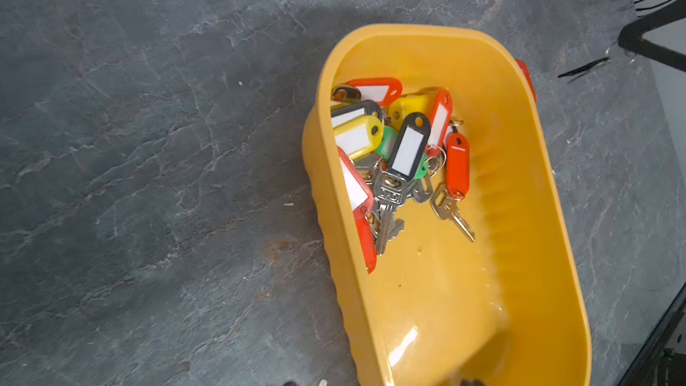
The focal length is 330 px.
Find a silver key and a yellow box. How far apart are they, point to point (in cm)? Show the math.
Silver key: at (442, 204), depth ≈ 25.7 cm
Yellow box: at (459, 309), depth ≈ 25.7 cm
Difference across the image ≈ 7.7 cm
Depth difference = 25.7 - 25.7 = 0.0 cm
Straight-line distance = sqrt(difference across the image^2 + depth difference^2) = sqrt(7.7^2 + 0.0^2) = 7.7 cm
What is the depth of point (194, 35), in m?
0.187
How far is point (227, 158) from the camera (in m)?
0.188
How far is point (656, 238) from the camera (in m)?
0.455
